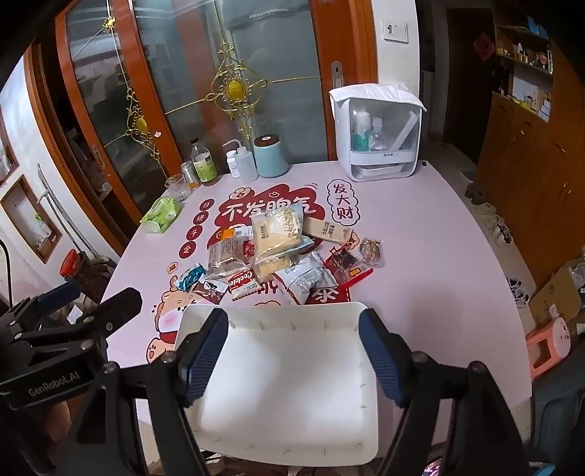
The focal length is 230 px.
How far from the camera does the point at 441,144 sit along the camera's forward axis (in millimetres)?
2378

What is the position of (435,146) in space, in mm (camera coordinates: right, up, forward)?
(1935, 1430, 2338)

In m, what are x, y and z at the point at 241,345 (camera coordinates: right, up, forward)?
(-0.095, -0.174, 0.381)

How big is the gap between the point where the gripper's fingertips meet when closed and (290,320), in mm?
250

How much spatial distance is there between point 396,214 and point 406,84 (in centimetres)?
47.1

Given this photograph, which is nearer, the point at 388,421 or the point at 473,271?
the point at 388,421

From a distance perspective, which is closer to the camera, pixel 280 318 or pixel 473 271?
pixel 280 318

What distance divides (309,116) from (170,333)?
779mm

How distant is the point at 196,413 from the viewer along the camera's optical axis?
11.60 inches

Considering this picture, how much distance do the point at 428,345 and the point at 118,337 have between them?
698mm

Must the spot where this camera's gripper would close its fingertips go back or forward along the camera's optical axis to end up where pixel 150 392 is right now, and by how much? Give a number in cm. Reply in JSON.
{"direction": "back", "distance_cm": 7.4}

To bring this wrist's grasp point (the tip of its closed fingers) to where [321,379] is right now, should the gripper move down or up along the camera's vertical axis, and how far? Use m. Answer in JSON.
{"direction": "down", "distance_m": 0.174}

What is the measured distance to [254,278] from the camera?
0.462 meters

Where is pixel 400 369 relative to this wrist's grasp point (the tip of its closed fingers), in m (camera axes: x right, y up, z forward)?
(0.040, -0.008, -0.060)

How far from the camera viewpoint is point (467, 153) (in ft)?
6.855

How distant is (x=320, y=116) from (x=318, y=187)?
0.278 m

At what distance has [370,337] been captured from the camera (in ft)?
0.325

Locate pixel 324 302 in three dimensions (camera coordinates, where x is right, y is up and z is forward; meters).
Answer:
(0.061, -0.098, 0.420)

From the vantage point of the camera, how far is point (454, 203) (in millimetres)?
545

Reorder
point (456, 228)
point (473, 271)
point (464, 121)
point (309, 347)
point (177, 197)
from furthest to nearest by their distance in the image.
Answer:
point (464, 121) > point (177, 197) > point (456, 228) > point (473, 271) > point (309, 347)

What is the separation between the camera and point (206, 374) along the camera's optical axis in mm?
82

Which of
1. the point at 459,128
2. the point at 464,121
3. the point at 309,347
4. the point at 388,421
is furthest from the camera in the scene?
the point at 459,128

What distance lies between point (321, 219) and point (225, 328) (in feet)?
1.612

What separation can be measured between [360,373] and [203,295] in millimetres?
355

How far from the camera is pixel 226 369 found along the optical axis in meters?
0.353

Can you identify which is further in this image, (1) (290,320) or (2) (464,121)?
(2) (464,121)

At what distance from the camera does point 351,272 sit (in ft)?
1.453
